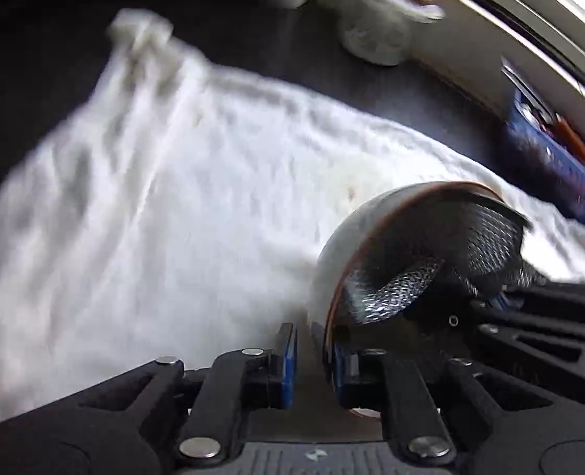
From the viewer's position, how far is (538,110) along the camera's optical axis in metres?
0.370

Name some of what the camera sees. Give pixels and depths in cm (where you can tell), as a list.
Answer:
- white towel (151, 183): 22.0 cm
- white bowl (359, 230)
- grey mesh scrubbing cloth (422, 267)

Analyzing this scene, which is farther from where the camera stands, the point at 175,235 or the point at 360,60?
the point at 360,60

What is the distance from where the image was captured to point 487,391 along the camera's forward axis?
0.072 meters

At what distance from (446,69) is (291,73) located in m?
0.226

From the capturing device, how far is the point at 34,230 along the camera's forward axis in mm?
178

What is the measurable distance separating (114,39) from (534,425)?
1.220 ft

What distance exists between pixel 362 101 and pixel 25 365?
0.335 m

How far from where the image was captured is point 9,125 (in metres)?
0.215

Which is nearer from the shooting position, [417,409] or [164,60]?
[417,409]

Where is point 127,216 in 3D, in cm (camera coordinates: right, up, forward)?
(-9.1, 1.1, 20.2)

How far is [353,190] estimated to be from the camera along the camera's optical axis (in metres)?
0.272

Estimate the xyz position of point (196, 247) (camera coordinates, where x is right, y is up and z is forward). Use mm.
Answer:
(-53, -6, 210)

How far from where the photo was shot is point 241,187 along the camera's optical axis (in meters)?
0.243

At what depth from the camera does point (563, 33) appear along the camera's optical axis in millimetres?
385

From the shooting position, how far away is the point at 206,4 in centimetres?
37.9

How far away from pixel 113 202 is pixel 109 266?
0.038 meters

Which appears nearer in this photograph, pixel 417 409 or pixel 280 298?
pixel 417 409
